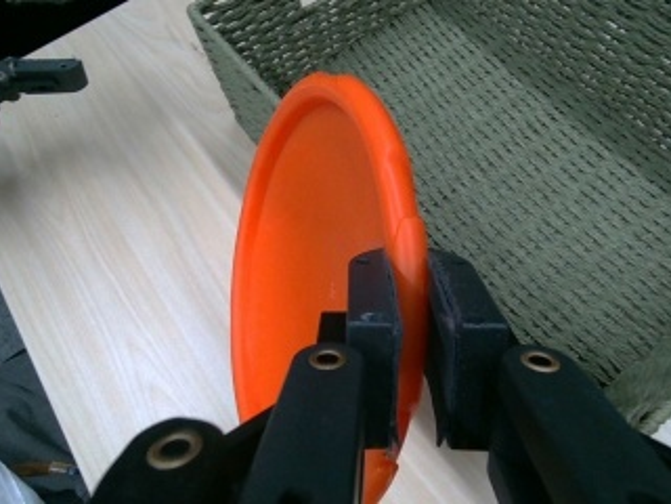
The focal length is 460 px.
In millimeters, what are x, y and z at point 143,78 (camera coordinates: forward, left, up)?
(480, 198, 179)

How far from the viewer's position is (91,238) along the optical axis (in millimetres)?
411

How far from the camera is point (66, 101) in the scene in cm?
48.3

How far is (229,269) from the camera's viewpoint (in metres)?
0.380

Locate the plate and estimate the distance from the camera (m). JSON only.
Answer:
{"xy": [321, 242], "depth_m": 0.198}

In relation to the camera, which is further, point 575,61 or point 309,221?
point 575,61

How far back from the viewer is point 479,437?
0.074 metres

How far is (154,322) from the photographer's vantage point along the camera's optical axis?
0.371m

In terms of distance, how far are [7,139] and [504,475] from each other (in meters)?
0.557

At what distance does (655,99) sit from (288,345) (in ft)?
1.108

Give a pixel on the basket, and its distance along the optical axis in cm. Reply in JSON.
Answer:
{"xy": [588, 158], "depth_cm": 37.0}

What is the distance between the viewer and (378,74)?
0.435 m

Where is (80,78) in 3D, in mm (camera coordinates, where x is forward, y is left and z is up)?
(326, 177, 121)

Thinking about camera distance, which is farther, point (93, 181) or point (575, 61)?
point (93, 181)

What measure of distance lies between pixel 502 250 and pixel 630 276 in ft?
0.309

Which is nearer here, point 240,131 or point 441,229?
point 441,229

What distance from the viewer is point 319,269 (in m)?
0.202

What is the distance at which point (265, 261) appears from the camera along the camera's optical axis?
23.8 centimetres

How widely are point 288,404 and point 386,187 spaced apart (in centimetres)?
5.2
